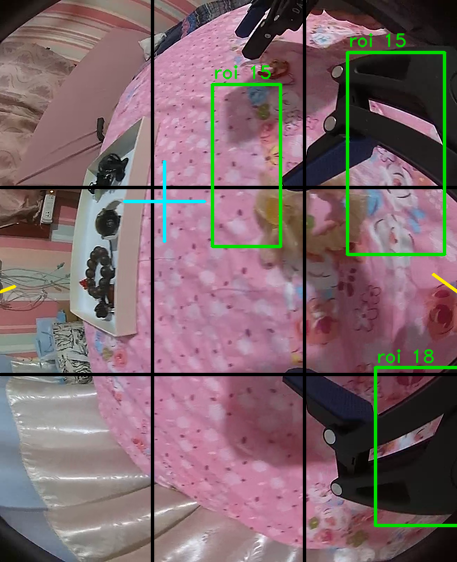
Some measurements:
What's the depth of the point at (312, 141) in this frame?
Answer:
About 141 millimetres.
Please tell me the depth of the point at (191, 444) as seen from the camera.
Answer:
About 184 millimetres.
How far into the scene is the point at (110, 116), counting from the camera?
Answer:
About 838 millimetres.
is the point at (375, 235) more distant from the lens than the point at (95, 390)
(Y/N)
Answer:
N.
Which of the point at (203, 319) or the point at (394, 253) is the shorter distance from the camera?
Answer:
The point at (394, 253).
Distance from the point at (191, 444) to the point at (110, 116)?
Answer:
About 1424 millimetres.
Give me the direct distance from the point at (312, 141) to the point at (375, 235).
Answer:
About 92 millimetres.
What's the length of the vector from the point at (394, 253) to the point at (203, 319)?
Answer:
About 171 millimetres.
